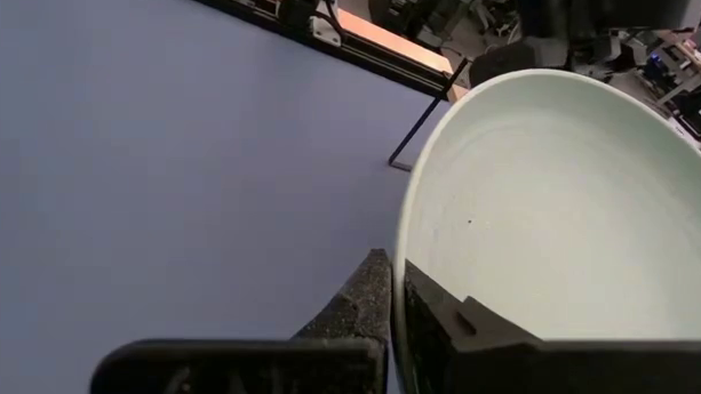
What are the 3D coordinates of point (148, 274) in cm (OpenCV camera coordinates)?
(-16.7, 6.4, 30.4)

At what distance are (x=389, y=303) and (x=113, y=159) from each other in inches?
14.08

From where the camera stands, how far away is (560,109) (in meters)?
0.150

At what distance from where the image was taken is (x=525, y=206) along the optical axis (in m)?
0.151

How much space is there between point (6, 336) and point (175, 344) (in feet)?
1.001

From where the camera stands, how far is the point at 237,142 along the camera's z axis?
1.396 feet

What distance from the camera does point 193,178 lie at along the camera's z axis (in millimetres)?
373

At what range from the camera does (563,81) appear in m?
0.143

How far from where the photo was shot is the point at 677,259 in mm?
163

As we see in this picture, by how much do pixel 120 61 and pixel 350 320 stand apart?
46.9 centimetres

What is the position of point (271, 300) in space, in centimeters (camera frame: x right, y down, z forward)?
(-7.3, 9.6, 34.0)

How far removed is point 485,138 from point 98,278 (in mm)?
299

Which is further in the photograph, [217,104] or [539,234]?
[217,104]

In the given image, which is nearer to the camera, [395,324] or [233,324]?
[395,324]

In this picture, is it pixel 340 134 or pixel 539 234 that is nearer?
pixel 539 234

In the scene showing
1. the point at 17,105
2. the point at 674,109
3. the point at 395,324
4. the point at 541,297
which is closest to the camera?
the point at 395,324

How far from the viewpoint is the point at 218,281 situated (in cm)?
32.7

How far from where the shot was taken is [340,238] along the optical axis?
418 mm

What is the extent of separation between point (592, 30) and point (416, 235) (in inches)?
9.45

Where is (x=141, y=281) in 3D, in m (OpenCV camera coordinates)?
(-0.170, 0.069, 0.298)

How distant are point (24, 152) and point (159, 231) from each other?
0.128m

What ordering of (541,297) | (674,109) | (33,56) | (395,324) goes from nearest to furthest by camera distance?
(395,324)
(541,297)
(33,56)
(674,109)

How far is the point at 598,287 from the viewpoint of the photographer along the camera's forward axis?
0.512 feet
